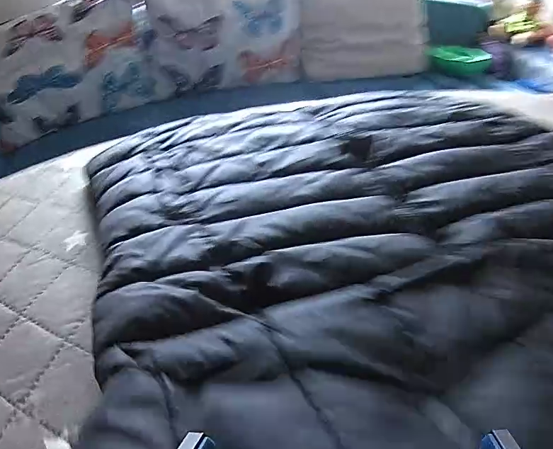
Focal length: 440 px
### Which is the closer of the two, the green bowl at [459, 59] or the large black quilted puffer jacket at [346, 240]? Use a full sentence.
Comparing how far the green bowl at [459, 59] and the large black quilted puffer jacket at [346, 240] are from the camera, the nearer is the large black quilted puffer jacket.

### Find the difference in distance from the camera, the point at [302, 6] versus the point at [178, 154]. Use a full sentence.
Measured from the camera, the point at [302, 6] sits behind the point at [178, 154] by 1197 mm.

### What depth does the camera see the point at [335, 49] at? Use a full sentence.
The distance from the camera to the point at [335, 49] is 1627 mm.

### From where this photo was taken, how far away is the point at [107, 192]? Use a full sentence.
The distance from the camera to the point at [107, 192] is 308 mm.

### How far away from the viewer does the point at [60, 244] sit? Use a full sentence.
The picture puts the point at [60, 244] at a depth of 328 mm.

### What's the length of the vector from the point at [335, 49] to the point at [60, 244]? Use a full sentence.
The point at [335, 49] and the point at [60, 244] sit about 1531 mm from each other.

